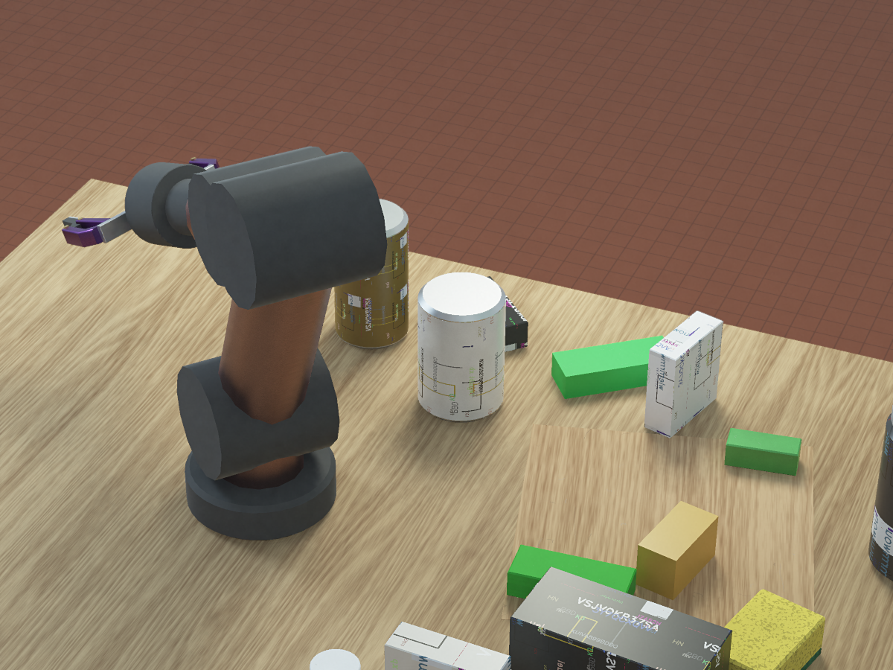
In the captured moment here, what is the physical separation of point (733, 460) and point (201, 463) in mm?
441

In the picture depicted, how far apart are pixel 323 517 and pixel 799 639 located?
40.2 cm

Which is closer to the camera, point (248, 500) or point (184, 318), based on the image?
point (248, 500)

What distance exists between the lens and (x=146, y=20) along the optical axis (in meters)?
4.00

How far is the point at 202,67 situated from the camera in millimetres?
3855

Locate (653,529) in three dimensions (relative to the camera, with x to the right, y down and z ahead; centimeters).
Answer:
(16.1, 15.1, 180.7)

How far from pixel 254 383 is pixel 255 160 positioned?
0.20 meters

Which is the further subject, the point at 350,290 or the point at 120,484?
the point at 350,290

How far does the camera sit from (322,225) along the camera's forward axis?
1.63 metres

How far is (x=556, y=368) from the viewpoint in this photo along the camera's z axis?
203.0 centimetres

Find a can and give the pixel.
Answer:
(461,347)

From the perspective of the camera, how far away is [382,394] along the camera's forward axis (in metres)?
2.02

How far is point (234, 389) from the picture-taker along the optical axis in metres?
1.78

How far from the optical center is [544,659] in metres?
1.67

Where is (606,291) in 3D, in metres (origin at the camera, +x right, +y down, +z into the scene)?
(0.227, -0.062, 3.300)

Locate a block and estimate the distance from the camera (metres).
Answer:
[676,550], 1.786 metres

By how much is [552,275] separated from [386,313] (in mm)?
1295

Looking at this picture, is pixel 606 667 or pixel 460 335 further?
pixel 460 335

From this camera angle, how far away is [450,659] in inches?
64.29
